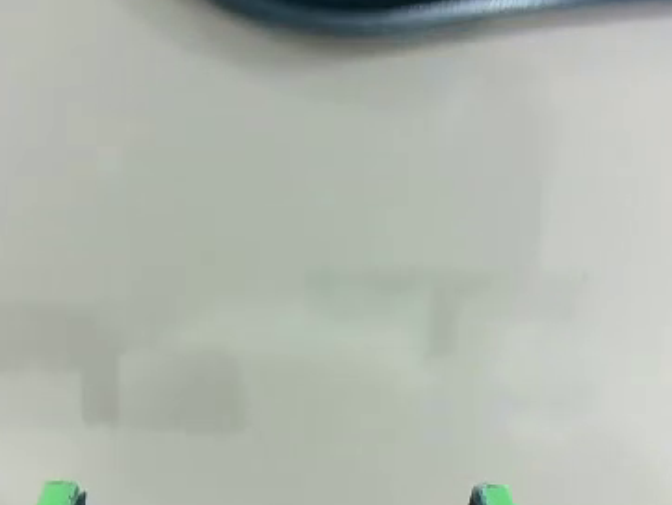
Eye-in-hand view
(1) What's the distance from my viewpoint to point [279, 36]?
Solution: That's 6.9 inches.
(2) closest to cam between point [544, 90] and point [190, 51]?
Solution: Looks like point [190, 51].
(3) How far do you reckon point [279, 36] is from point [396, 91]?
Solution: 1.4 inches
(4) Could you estimate how far point [604, 51] is from the camera?
Solution: Close to 8.1 inches.
(5) Q: distance between point [448, 95] and point [190, 51]?
Solution: The distance is about 2.9 inches.
(6) What's the distance from my viewpoint to point [203, 99]?
Solution: The depth is 6.8 inches.
